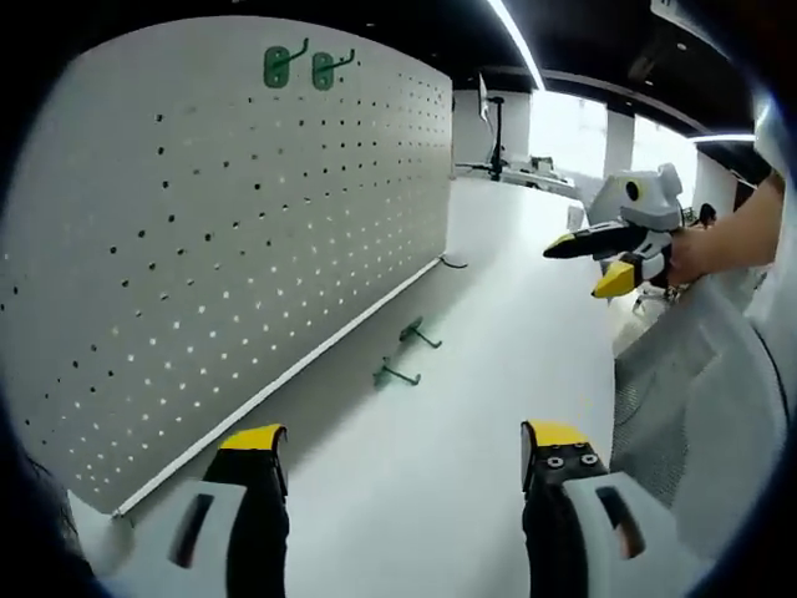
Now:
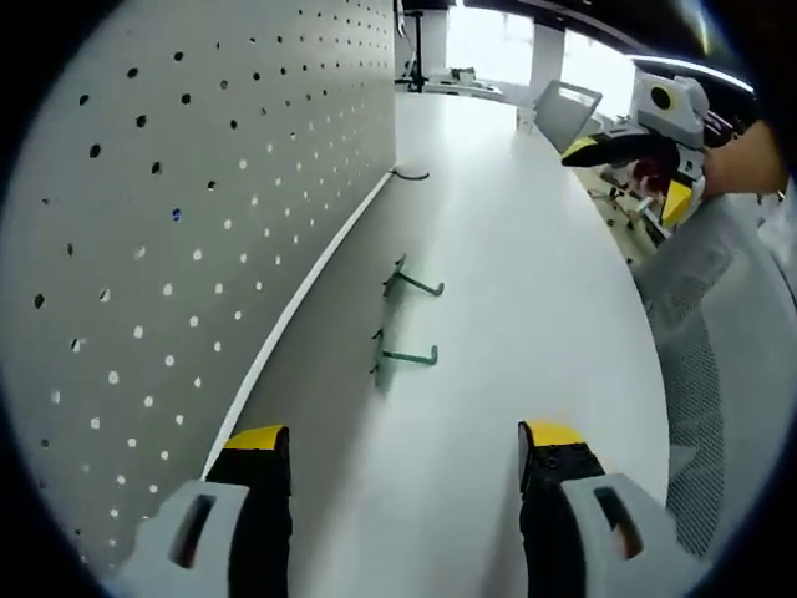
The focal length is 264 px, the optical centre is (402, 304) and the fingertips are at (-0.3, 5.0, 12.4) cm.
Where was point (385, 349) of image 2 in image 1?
[388, 367]
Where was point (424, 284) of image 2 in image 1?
[428, 339]
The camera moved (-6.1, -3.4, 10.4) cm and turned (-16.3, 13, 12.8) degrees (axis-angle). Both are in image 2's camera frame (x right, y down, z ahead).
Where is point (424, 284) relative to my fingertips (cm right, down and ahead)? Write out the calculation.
Same point in image 1: (428, 339)
Lens distortion: small
Corrected for the turn = (428, 339) rotated by (16.3, -13, -12.8) degrees = (367, 264)
Shift in x = 367 − 424 = -57 px
Pixels from centre = 367 − 402 = -35 px
Depth = (focal length × move right − pixels from centre × move ahead) ÷ shift = (264 × (-6.1) − (-35) × 10.4) ÷ (-57) = (-1610.4 − (-364)) ÷ (-57) = -1246.4 ÷ (-57) = 21.9 cm
Right of the camera = (x − centre x) × depth ÷ focal length = (424 − 402) × 21.9 ÷ 264 = 1.8 cm
Down from the camera = (y − centre y) × depth ÷ focal length = (284 − 304) × 21.9 ÷ 264 = -1.7 cm
From the fingertips = (right, down, depth) − fingertips = (1.8, -1.7, 21.9) − (-0.3, 5.0, 12.4) = (2.1, -6.7, 9.5) cm
If I closed now, would that point be between the fingertips? no
